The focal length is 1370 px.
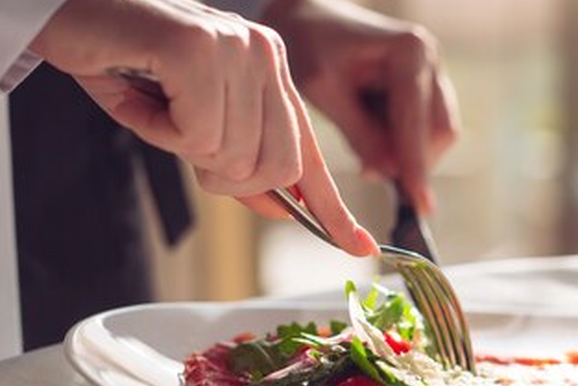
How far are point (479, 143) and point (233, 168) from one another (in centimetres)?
235

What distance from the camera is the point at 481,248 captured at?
3079mm

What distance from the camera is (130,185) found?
1.36 metres

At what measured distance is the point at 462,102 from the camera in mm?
3057

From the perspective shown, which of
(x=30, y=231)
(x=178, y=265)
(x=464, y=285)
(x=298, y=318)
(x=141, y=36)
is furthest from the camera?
(x=178, y=265)

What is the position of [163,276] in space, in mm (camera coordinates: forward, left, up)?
(2957, 269, -178)

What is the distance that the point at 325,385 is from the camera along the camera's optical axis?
2.32 feet

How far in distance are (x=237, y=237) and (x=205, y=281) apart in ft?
0.39

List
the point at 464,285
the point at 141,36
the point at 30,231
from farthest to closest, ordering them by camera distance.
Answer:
the point at 30,231 → the point at 464,285 → the point at 141,36

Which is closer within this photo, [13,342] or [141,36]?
[141,36]

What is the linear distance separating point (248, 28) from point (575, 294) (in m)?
0.42

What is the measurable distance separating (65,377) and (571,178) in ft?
7.85

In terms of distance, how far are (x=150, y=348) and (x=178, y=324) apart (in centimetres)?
4

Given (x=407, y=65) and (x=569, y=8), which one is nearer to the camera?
(x=407, y=65)

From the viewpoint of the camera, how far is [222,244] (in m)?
3.01

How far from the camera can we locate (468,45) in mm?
3029

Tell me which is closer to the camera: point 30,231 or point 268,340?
point 268,340

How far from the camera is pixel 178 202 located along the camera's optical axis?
1402mm

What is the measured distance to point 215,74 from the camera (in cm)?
73

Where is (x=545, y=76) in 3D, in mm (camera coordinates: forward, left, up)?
(3041, -576, 261)

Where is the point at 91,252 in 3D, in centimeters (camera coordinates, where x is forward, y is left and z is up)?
(131, 19, -6)

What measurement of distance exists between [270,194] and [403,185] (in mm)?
308

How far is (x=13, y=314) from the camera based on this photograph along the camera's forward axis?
109 centimetres
